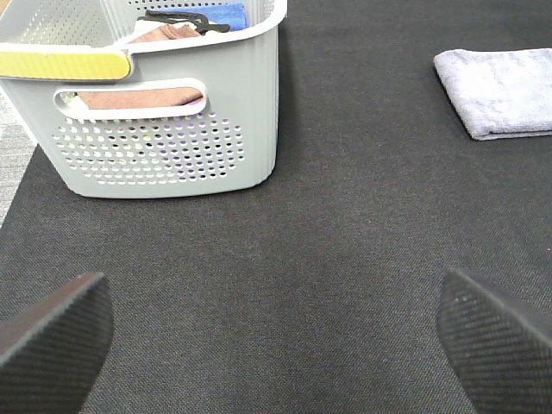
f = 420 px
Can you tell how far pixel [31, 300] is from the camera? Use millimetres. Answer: 377
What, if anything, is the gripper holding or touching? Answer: Nothing visible.
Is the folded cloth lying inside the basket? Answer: No, it is not.
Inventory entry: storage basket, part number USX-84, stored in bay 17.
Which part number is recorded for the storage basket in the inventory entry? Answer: The recorded part number is USX-84.
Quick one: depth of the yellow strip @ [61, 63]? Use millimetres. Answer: 299
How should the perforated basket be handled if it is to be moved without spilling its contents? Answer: It should be kept level and lifted steadily with support on opposite sides.
